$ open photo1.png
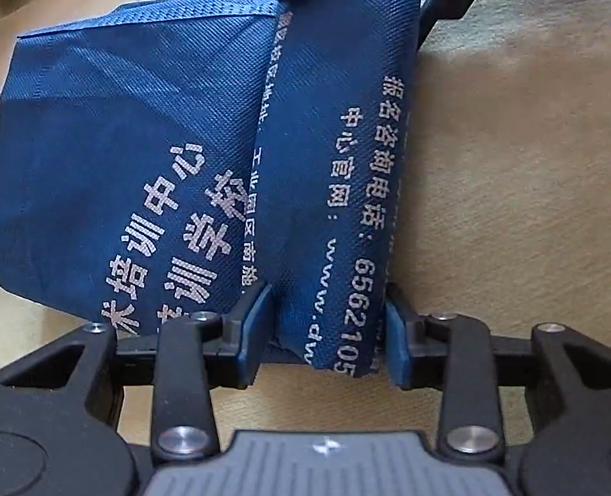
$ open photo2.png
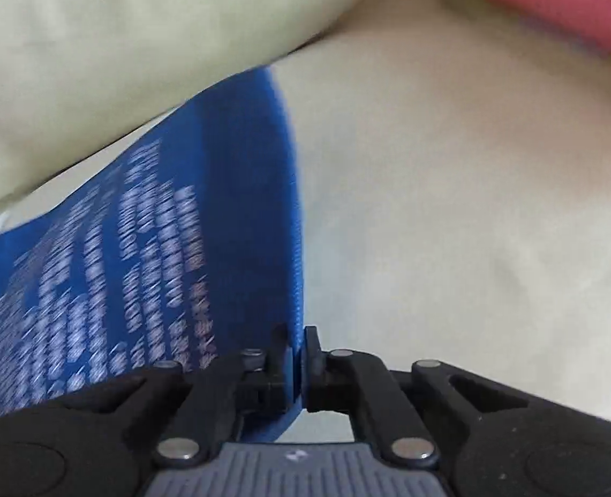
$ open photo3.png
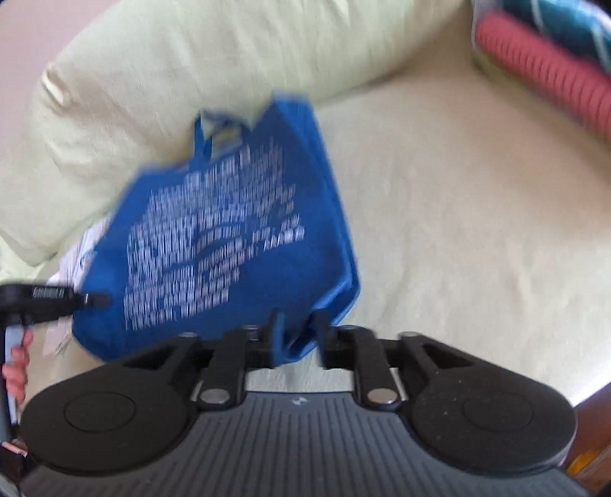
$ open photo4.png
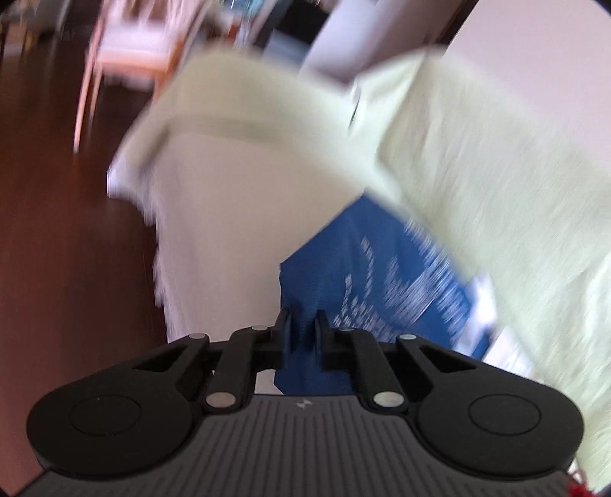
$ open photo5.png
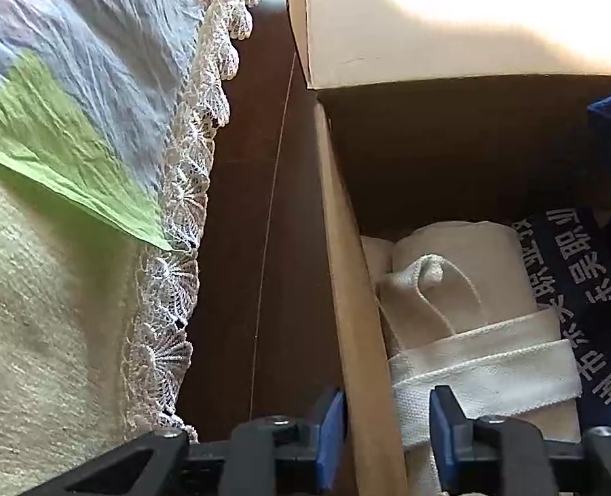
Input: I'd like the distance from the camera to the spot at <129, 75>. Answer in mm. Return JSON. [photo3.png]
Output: {"value_mm": 422}
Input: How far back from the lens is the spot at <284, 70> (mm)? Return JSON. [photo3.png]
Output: {"value_mm": 455}
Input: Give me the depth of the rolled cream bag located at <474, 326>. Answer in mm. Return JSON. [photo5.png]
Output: {"value_mm": 183}
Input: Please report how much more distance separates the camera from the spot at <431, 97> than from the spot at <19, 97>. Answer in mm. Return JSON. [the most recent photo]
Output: {"value_mm": 36}
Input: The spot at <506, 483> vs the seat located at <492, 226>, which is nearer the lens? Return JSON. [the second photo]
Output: {"value": "spot at <506, 483>"}
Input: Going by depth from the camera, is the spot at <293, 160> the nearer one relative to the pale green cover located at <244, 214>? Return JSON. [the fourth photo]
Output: {"value": false}
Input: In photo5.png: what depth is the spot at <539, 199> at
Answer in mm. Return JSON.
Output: {"value_mm": 233}
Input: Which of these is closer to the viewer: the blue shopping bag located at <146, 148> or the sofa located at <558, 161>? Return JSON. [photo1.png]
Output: {"value": "sofa"}
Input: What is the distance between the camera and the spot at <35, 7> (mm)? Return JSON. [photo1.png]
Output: {"value_mm": 437}
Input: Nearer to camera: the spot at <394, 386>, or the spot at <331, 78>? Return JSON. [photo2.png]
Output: {"value": "spot at <394, 386>"}
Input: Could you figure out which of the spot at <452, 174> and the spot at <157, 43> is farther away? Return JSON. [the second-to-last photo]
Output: {"value": "spot at <157, 43>"}
